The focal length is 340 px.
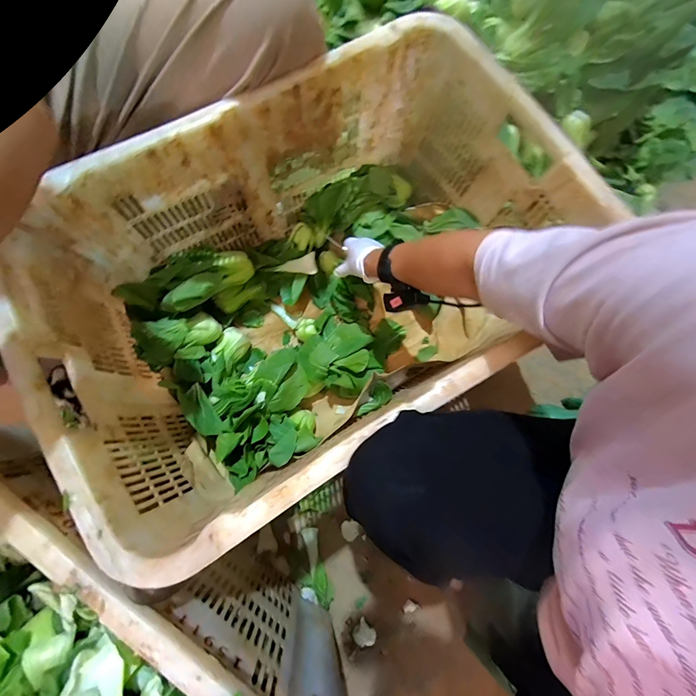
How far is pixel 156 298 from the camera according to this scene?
1.861 feet

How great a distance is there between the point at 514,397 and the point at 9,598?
0.795 metres

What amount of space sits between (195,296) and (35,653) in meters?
0.458

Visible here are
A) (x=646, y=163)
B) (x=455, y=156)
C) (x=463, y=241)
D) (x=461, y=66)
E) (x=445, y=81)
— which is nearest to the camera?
(x=463, y=241)

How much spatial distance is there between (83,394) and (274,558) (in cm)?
44.6

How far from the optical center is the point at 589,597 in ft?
0.735

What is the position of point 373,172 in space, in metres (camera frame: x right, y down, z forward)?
(0.047, -0.335, 0.633)

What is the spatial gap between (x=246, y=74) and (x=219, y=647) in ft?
2.107

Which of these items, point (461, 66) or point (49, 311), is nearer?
point (49, 311)

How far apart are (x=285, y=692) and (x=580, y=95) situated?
993 mm

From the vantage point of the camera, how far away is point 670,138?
2.390ft

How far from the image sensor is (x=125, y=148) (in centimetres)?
38.1

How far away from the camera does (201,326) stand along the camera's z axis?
595 millimetres

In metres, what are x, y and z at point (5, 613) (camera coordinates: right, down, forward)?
(-0.334, 0.258, 0.320)

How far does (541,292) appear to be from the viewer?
26.0cm

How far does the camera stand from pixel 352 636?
606 mm

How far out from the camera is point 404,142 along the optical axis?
24.91 inches

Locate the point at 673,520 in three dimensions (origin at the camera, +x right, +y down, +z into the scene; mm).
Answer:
(165, 88, 179)

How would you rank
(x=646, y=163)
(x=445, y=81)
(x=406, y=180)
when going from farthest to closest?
(x=646, y=163), (x=406, y=180), (x=445, y=81)

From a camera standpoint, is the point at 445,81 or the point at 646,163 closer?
the point at 445,81

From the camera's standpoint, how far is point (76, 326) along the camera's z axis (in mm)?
436

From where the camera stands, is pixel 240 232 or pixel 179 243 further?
pixel 240 232

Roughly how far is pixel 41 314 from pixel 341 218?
0.502 m
